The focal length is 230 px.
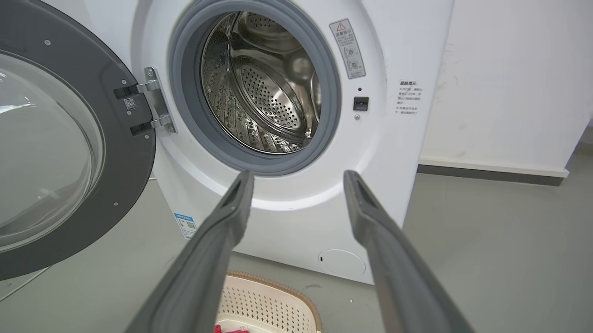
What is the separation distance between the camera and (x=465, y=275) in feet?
1.98

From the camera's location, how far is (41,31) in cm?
31.8

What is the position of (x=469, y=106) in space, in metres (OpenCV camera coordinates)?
(0.634, -0.212, 0.814)

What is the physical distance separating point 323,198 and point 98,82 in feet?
1.51

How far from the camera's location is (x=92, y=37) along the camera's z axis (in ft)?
1.21

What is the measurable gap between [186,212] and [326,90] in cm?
52.3

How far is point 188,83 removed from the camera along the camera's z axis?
47.4 centimetres

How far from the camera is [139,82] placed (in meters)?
0.47

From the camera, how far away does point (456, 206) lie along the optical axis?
81.7 cm

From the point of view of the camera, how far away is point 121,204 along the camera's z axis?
1.552ft

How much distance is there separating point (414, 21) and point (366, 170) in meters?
0.23

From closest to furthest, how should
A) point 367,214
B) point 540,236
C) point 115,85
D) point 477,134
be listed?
point 367,214, point 115,85, point 540,236, point 477,134

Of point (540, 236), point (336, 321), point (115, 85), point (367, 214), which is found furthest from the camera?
point (540, 236)

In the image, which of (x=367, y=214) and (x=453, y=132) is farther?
(x=453, y=132)

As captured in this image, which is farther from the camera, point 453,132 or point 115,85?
point 453,132

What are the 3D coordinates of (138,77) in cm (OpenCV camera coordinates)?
(-31.7, -17.9, 46.1)

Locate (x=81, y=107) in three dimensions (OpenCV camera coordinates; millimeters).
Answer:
(-360, -98, 378)

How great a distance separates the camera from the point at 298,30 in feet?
1.10

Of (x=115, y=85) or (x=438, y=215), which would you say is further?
(x=438, y=215)

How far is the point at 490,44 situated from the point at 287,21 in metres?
0.76

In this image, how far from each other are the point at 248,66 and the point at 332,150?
50.7 cm

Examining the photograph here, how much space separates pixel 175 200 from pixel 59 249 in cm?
25.7

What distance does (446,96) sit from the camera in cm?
82.2
